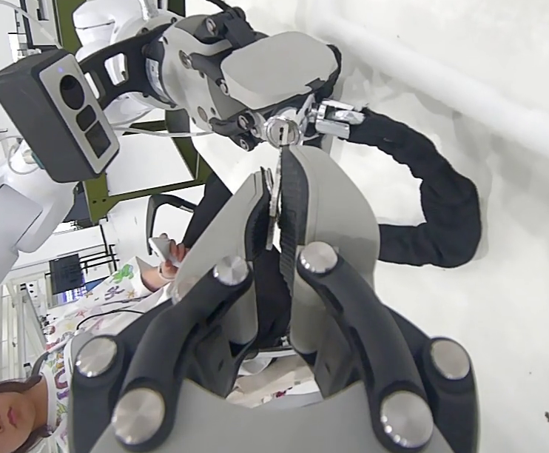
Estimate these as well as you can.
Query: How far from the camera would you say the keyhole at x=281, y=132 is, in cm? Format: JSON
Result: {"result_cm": 15.8}
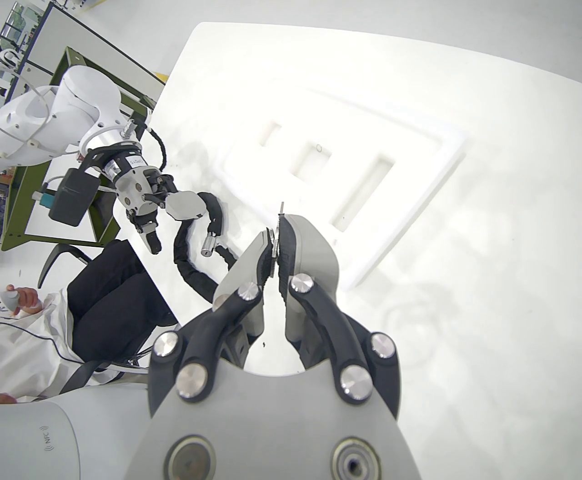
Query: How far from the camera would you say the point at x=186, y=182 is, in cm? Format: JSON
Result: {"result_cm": 47.5}
